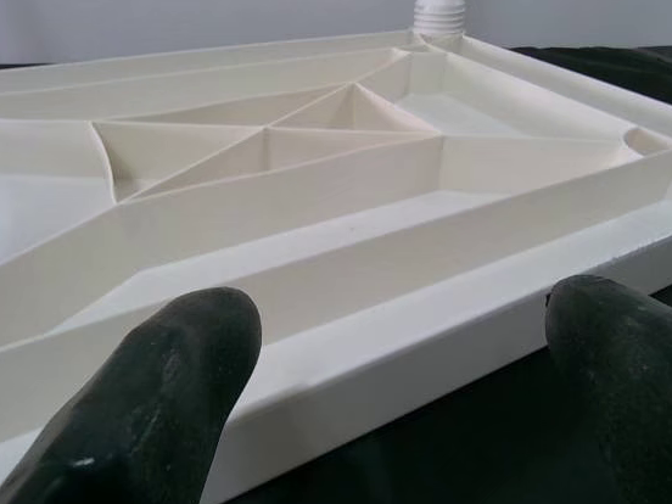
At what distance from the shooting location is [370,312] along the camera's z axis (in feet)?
0.585

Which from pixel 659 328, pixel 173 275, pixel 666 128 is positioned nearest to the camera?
pixel 659 328

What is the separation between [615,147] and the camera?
251 millimetres

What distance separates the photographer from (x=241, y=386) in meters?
0.096

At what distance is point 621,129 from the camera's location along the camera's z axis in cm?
27.1

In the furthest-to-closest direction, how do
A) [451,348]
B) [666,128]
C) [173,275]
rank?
[666,128], [173,275], [451,348]

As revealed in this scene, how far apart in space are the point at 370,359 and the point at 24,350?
0.277 feet

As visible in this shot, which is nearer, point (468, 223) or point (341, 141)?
point (468, 223)

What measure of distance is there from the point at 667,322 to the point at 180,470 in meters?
0.072

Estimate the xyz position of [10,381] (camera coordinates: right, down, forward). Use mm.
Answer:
(-78, 31, 122)

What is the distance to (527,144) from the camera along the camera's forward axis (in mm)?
253

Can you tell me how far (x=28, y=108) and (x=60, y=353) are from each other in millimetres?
234

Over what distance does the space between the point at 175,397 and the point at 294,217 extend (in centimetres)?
18.0

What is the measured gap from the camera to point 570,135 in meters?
0.303

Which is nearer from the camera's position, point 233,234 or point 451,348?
point 451,348

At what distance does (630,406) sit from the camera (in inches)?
2.79

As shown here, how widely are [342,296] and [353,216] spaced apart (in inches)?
3.52

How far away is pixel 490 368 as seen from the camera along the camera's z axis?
164 millimetres

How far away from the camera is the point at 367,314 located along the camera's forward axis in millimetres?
177

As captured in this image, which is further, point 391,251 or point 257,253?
point 257,253

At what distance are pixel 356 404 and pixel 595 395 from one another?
0.244 feet

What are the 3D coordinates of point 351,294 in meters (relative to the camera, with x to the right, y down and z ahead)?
(0.005, 0.015, 0.174)

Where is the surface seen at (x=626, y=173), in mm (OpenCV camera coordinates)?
(137, -37, 229)
